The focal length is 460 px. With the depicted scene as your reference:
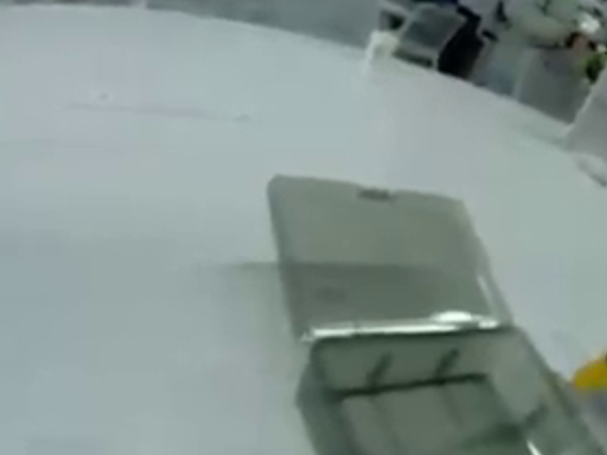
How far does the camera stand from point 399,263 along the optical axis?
0.316 metres

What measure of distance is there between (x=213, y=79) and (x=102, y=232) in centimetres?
40.2

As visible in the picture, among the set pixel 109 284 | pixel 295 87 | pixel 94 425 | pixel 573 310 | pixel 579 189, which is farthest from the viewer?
pixel 579 189

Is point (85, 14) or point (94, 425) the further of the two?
point (85, 14)

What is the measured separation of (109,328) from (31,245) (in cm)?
10.3

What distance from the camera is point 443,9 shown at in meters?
2.692

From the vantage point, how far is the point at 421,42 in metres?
2.835

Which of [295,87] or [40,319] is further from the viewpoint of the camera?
[295,87]

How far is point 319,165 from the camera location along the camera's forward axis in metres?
0.514

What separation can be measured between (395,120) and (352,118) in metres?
0.098

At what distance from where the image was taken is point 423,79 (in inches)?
44.64

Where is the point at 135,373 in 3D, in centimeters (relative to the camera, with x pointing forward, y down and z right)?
(24.4, 7.9, -9.9)

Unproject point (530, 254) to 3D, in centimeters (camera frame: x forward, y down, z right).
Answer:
(50.5, 2.6, 26.9)

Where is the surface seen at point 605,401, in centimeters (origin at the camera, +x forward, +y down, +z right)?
(32.5, 14.9, 26.8)

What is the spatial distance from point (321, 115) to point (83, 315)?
0.469 meters

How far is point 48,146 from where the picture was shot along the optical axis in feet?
1.342

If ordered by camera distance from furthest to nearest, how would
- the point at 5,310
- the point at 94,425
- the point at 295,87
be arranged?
1. the point at 295,87
2. the point at 5,310
3. the point at 94,425

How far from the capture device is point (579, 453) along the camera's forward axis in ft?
0.734

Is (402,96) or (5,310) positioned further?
(402,96)

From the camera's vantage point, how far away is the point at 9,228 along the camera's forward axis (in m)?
0.307

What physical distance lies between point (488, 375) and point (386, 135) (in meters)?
0.434

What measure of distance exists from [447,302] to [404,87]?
76.4 centimetres

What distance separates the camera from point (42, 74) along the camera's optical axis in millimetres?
551
